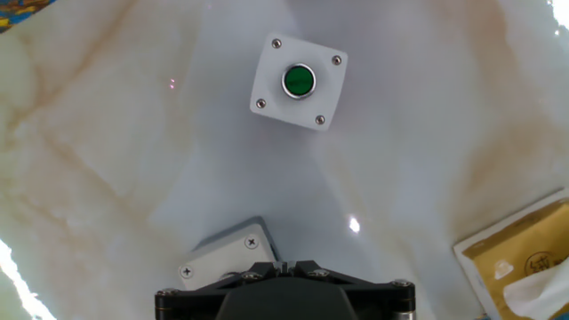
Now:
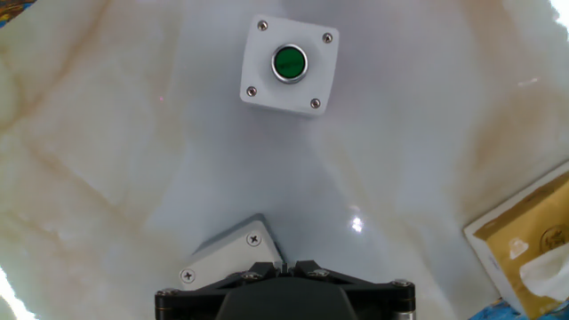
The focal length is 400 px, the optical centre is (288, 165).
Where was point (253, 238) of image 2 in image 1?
[251, 241]
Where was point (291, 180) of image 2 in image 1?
[291, 187]
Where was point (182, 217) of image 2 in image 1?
[185, 214]
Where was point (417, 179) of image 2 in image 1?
[412, 195]
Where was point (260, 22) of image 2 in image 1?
[275, 40]
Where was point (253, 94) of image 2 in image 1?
[262, 106]
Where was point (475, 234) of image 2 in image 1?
[463, 252]
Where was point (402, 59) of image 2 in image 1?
[407, 79]
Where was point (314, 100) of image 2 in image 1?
[319, 117]
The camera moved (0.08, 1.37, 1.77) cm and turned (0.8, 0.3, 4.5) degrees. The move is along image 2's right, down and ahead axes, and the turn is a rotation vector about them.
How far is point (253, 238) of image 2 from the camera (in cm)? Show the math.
Match in image 1: (251, 241)
Lens distortion: small
Without the rotation = (251, 241) rotated by (-0.8, -0.3, -4.5) degrees = (255, 250)
Shift in y = 250 - 238 = 12 px
Pixels from centre = 250 - 165 = 85 px
Depth = (focal length * move down - pixels from centre * move ahead) / shift = (400 * 1.37 - 85 * 1.77) / 12 = (548 - 150.45) / 12 = 397.55 / 12 = 33.1 cm
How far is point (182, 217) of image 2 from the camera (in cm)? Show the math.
Match in image 1: (185, 214)
Lens distortion: small
Without the rotation = (185, 214) rotated by (-0.8, -0.3, -4.5) degrees = (187, 228)
Shift in y = 228 - 217 = 11 px
Pixels from centre = 228 - 165 = 63 px
Depth = (focal length * move down - pixels from centre * move ahead) / shift = (400 * 1.37 - 63 * 1.77) / 11 = (548 - 111.51) / 11 = 436.49 / 11 = 39.7 cm
